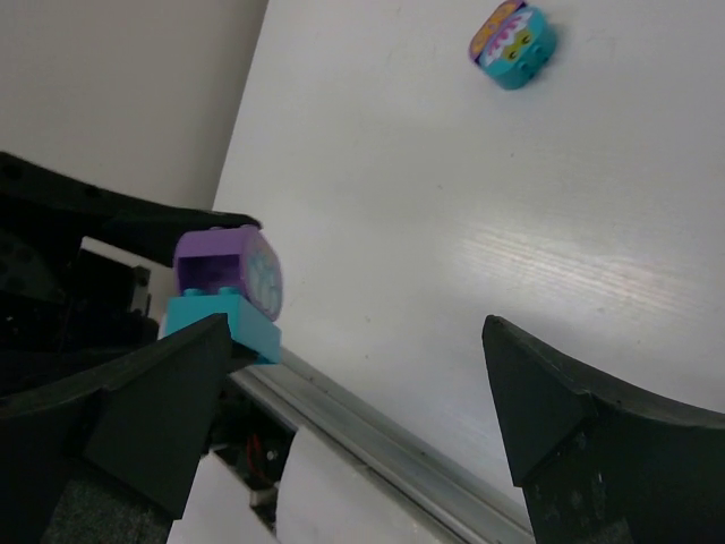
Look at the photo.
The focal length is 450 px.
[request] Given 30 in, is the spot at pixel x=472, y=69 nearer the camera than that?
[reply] Yep
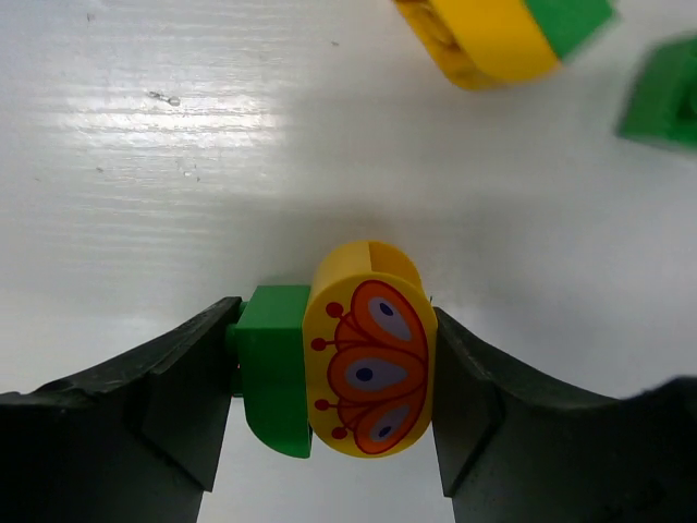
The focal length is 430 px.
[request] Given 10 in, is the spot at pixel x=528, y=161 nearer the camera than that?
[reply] Yep
